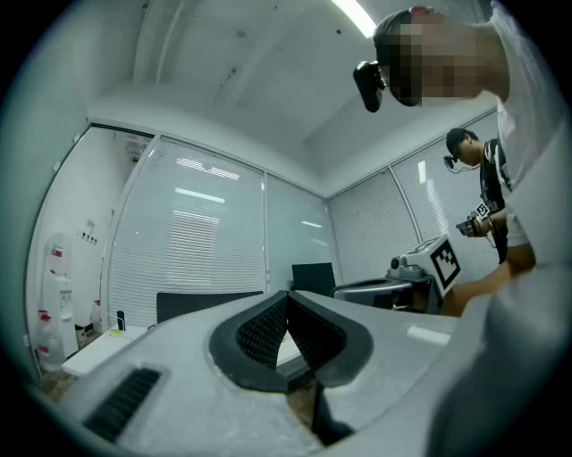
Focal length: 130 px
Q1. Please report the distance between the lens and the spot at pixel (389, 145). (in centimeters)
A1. 159 centimetres

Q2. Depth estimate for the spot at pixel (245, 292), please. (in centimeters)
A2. 101 centimetres

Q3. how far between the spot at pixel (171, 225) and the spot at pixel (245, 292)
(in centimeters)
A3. 78 centimetres

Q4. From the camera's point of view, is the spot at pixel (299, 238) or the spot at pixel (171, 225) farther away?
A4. the spot at pixel (299, 238)

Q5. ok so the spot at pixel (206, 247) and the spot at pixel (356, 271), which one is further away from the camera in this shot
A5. the spot at pixel (356, 271)

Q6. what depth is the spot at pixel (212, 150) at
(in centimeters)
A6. 122 centimetres

